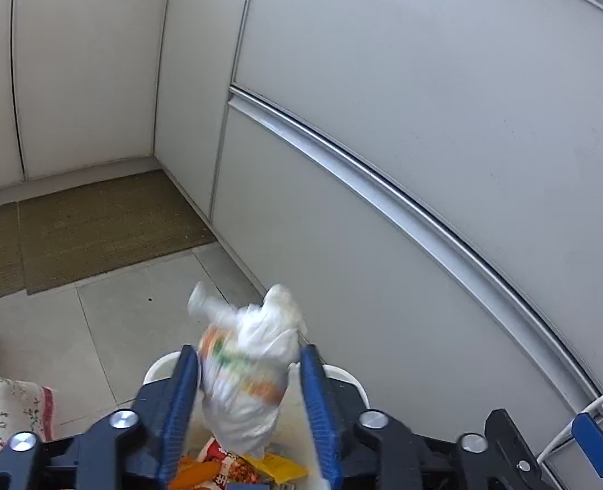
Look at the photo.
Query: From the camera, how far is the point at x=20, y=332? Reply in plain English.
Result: The distance from the camera to the point at x=20, y=332 is 48.5 cm.
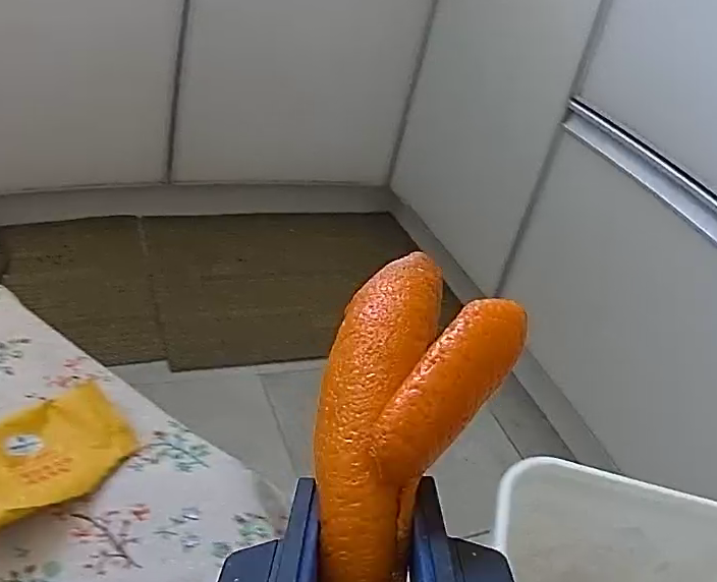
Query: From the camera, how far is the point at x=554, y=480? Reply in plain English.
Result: The distance from the camera to the point at x=554, y=480 is 40.9 cm.
